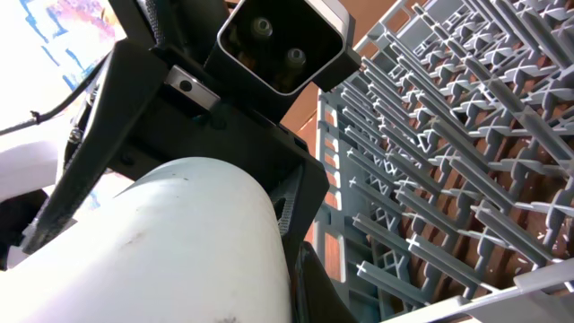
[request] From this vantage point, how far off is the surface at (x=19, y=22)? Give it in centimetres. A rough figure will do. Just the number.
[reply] 81
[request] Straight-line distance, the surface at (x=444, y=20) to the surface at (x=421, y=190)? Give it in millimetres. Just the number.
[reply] 311
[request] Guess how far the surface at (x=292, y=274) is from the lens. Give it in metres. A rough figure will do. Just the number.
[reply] 0.07
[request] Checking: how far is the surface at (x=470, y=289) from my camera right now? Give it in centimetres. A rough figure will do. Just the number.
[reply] 24
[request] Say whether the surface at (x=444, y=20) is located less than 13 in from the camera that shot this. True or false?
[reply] False
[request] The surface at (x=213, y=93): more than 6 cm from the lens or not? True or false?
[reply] True
